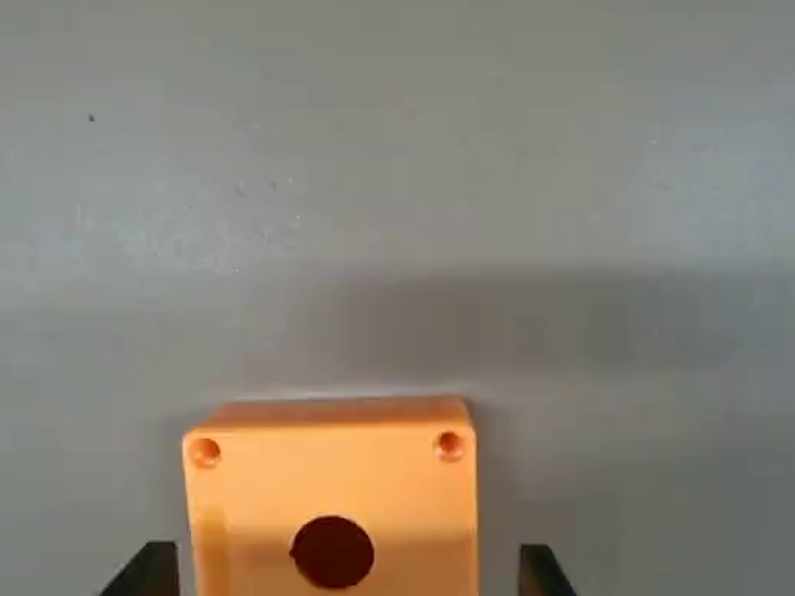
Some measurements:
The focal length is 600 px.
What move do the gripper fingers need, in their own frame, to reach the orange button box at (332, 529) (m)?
0.006 m left, 0.004 m up and 0.006 m forward, relative to the hand.

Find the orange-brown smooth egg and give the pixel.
I'd need a view that shows the orange-brown smooth egg, and this one doesn't.

